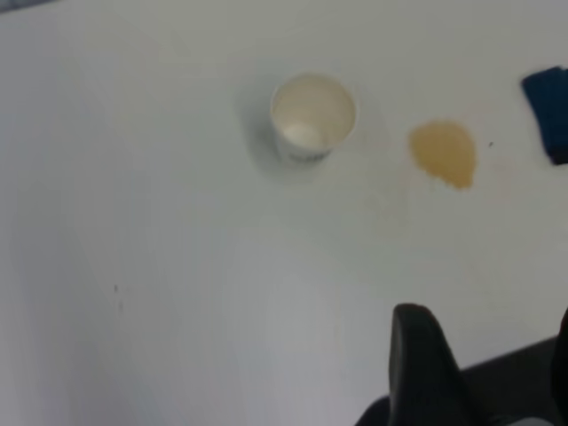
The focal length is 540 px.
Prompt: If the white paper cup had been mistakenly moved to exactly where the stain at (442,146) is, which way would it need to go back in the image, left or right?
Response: left

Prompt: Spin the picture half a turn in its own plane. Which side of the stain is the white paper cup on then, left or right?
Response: right

